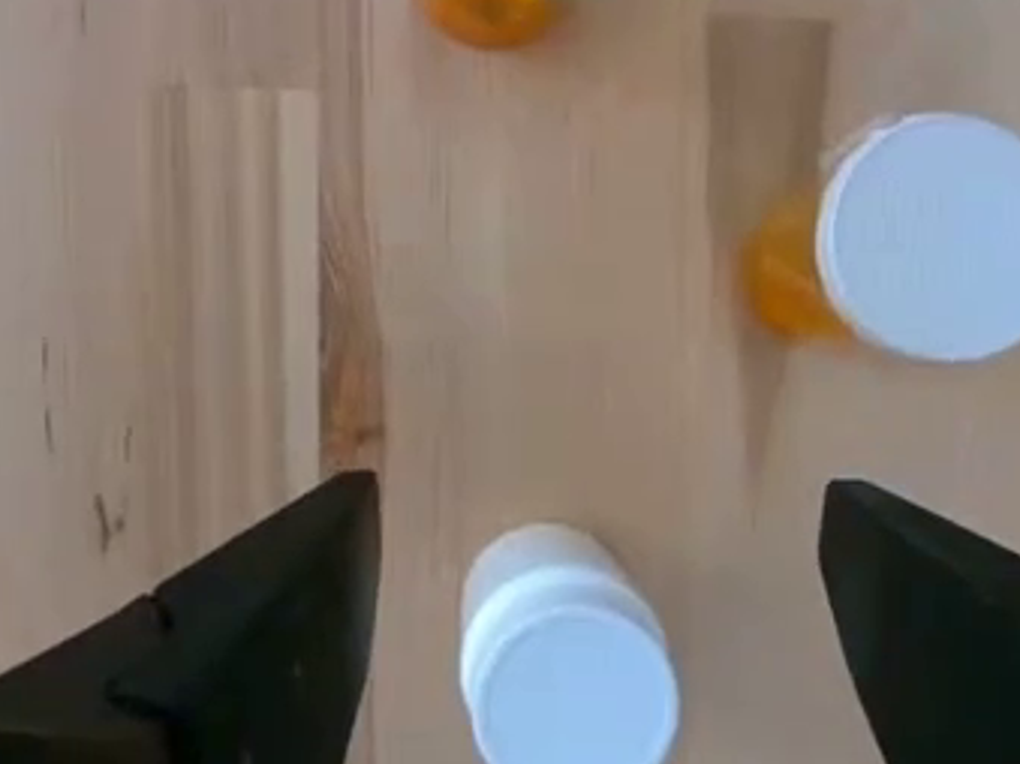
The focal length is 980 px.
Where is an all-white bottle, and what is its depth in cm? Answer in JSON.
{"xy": [573, 678], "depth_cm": 16.5}
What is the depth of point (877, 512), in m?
0.095
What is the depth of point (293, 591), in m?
0.077
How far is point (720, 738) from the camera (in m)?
0.237
